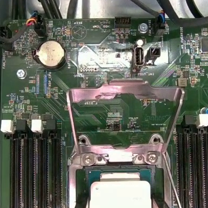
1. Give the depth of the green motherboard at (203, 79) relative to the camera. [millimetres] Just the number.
164
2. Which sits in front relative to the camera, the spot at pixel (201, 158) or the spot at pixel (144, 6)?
spot at pixel (144, 6)
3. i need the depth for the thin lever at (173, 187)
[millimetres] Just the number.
152
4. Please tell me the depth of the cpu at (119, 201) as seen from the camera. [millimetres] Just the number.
142
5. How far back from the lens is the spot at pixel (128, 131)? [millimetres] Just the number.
160
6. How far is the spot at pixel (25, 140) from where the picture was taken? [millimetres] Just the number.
154
